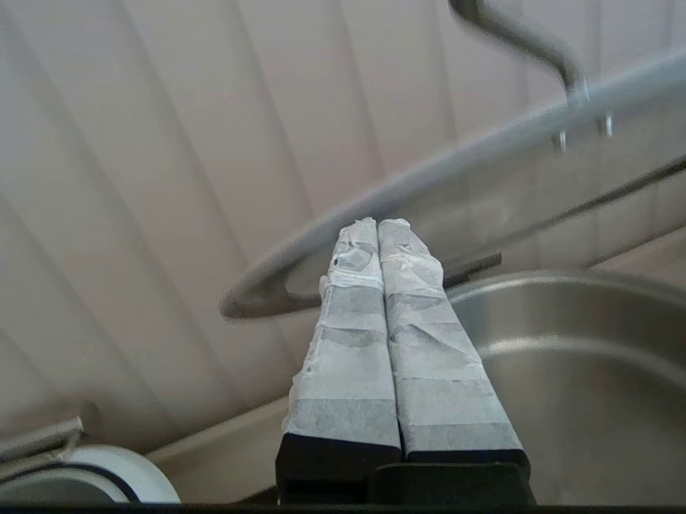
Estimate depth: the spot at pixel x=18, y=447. 41.6 centimetres
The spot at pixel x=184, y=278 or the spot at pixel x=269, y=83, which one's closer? the spot at pixel x=269, y=83
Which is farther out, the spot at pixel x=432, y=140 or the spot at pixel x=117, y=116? the spot at pixel x=432, y=140
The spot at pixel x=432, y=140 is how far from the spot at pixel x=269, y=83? 15.7 centimetres
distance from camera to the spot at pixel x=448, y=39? 39.4 centimetres
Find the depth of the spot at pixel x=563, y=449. 38.3 centimetres
